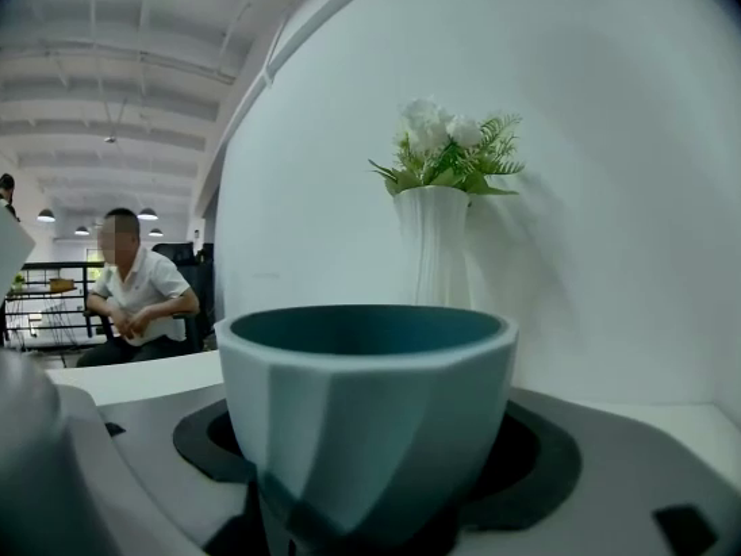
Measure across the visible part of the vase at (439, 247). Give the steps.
True size ≈ 5.4 cm
Edges: (405, 248), (465, 247)
Apparent size = √((465 - 405)² + (248 - 247)²) = 60 px
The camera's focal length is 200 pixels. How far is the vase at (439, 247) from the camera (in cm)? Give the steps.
Depth = focal length × true size / apparent size = 200 × 5.4 / 60 = 18.0 cm
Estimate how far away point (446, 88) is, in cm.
27.3
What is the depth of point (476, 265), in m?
0.261
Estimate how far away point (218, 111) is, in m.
2.377
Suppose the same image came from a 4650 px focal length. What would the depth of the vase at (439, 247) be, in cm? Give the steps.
Depth = focal length × true size / apparent size = 4650 × 5.4 / 60 = 418.5 cm
